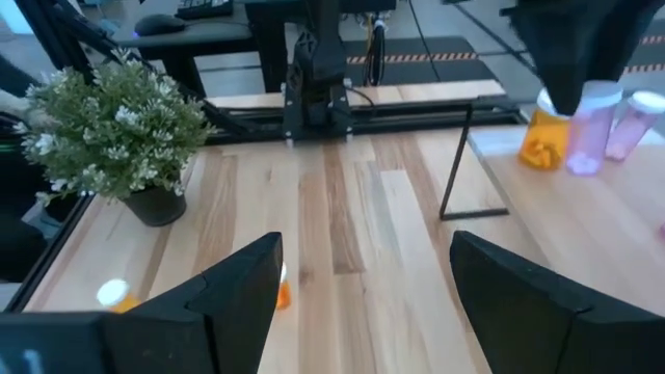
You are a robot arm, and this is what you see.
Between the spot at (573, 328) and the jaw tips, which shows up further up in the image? the jaw tips
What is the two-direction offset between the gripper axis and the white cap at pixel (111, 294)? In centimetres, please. 23.6 centimetres to the left, 16.1 centimetres down
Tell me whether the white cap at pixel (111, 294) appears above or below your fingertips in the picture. below
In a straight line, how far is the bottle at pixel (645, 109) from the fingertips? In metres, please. 0.326 metres
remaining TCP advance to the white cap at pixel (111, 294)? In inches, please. 7.0 inches
